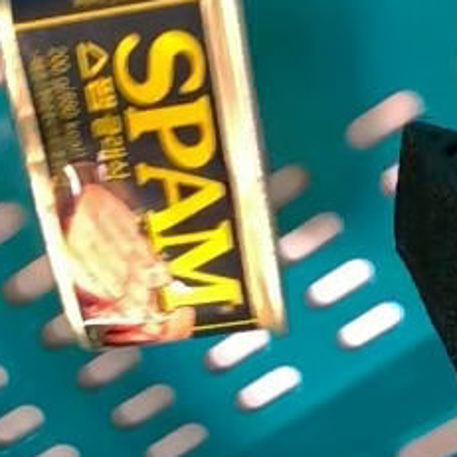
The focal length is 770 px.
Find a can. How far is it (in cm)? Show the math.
Pixel: (137, 139)
Edges: (26, 164), (257, 119)
Apparent span = √((257 - 26)² + (164 - 119)²) = 235 px
Physical span ≈ 5.0 cm
Distance = focal length × physical span / apparent span = 770 × 5.0 / 235 = 16.4 cm
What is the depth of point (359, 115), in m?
0.218
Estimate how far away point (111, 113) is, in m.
0.161
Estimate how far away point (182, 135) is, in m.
0.161
